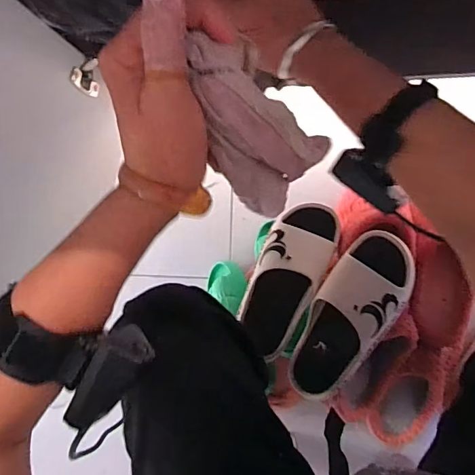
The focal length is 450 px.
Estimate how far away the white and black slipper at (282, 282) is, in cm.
68.1
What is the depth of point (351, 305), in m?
0.58
